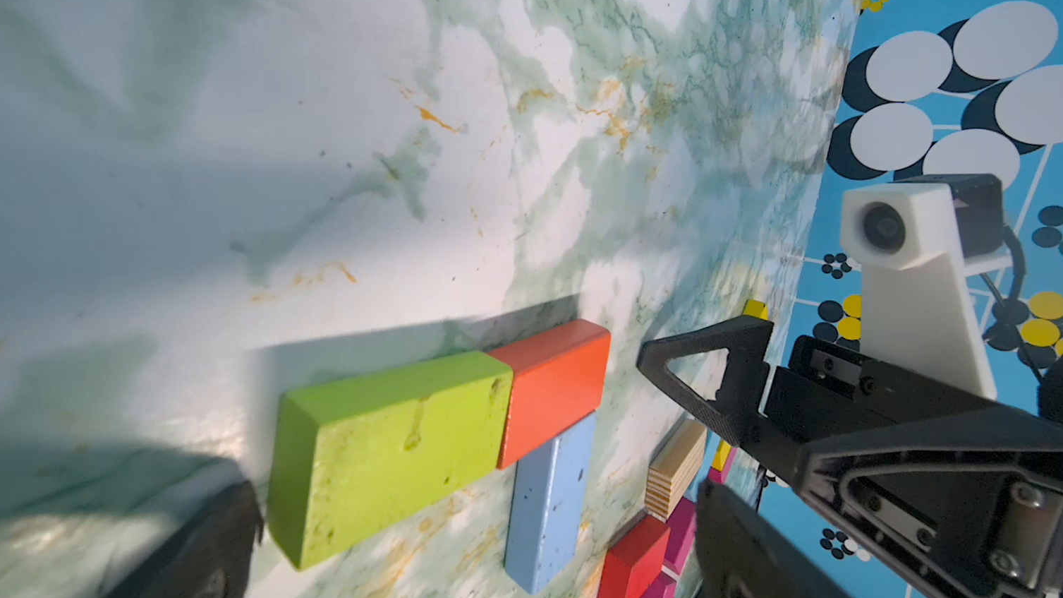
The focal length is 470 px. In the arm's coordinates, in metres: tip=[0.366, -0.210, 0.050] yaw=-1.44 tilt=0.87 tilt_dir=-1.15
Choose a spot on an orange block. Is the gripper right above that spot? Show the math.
Orange block: pixel (559, 360)
Spot straight below the gripper: (404, 465)
Gap right in the picture ≈ 0.063 m
Gap up in the picture ≈ 0.001 m
Picture right, in the arm's axes = (cos(yaw), sin(yaw)) = (cos(-1.44), sin(-1.44)) = (0.130, -0.991)
Picture up, in the arm's axes = (-sin(yaw), cos(yaw)) = (0.991, 0.130)
Move = gap right · picture right + gap up · picture up = 0.063 · (0.130, -0.991) + 0.001 · (0.991, 0.130) = (0.009, -0.062) m
Target = tip + move = (0.366, -0.210) + (0.009, -0.062) = (0.375, -0.272) m
Length of the move = √(0.009² + (-0.062)²) = 0.063 m
Lined up (within 0.02 m)? 0.063 ≥ 0.02, so no
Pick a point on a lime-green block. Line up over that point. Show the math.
Lime-green block: pixel (385, 439)
Spot straight below the gripper: (404, 465)
Gap right in the picture ≈ -0.005 m
Gap up in the picture ≈ 0.009 m
Picture right, in the arm's axes = (cos(yaw), sin(yaw)) = (cos(-1.44), sin(-1.44)) = (0.130, -0.991)
Picture up, in the arm's axes = (-sin(yaw), cos(yaw)) = (0.991, 0.130)
Move = gap right · picture right + gap up · picture up = -0.005 · (0.130, -0.991) + 0.009 · (0.991, 0.130) = (0.008, 0.006) m
Target = tip + move = (0.366, -0.210) + (0.008, 0.006) = (0.374, -0.204) m
Length of the move = √(0.008² + 0.006²) = 0.010 m
Lined up before moving (within 0.02 m)? 0.010 < 0.02, so yes
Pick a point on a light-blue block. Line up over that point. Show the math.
Light-blue block: pixel (550, 471)
Spot straight below the gripper: (404, 465)
Gap right in the picture ≈ 0.065 m
Gap up in the picture ≈ -0.042 m
Picture right, in the arm's axes = (cos(yaw), sin(yaw)) = (cos(-1.44), sin(-1.44)) = (0.130, -0.991)
Picture up, in the arm's axes = (-sin(yaw), cos(yaw)) = (0.991, 0.130)
Move = gap right · picture right + gap up · picture up = 0.065 · (0.130, -0.991) + (-0.042) · (0.991, 0.130) = (-0.033, -0.070) m
Target = tip + move = (0.366, -0.210) + (-0.033, -0.070) = (0.333, -0.280) m
Length of the move = √((-0.033)² + (-0.070)²) = 0.077 m
Lined up before moving (within 0.02 m)? 0.077 ≥ 0.02, so no
